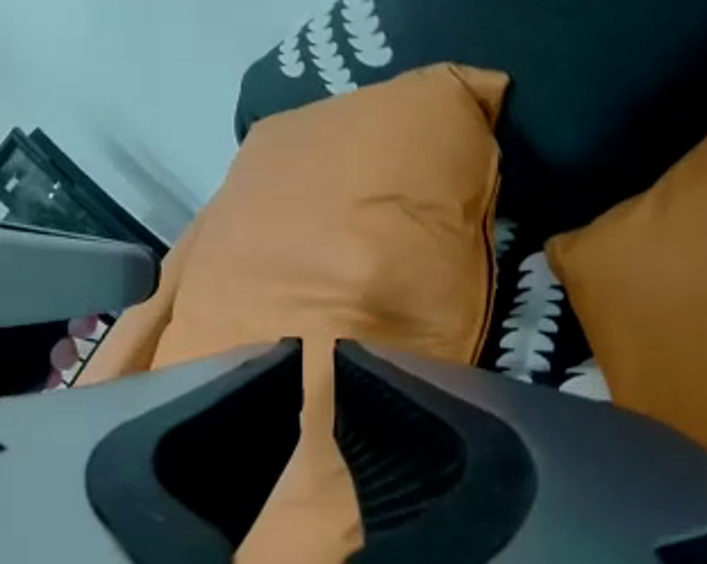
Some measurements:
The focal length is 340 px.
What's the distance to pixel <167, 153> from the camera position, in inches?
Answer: 38.3 in
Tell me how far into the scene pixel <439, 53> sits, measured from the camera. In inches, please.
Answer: 10.5 in
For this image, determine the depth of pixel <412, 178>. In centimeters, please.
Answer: 26.2 cm
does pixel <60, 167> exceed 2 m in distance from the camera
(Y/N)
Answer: N
